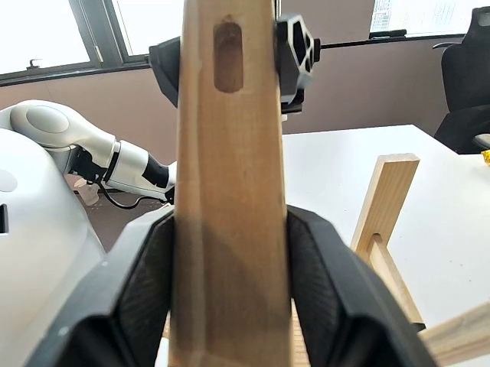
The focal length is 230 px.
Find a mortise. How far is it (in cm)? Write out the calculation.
Pixel: (227, 67)
Edge pixels: (214, 56), (242, 55)
Size in the image = √((242 - 214)² + (56 - 55)²) = 28 px
Actual size ≈ 1.2 cm
Distance from the camera = focal length · actual size / size in the image = 230 · 1.2 / 28 = 9.9 cm
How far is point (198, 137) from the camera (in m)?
0.089
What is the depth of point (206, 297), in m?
0.078
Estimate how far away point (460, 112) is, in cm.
99.1
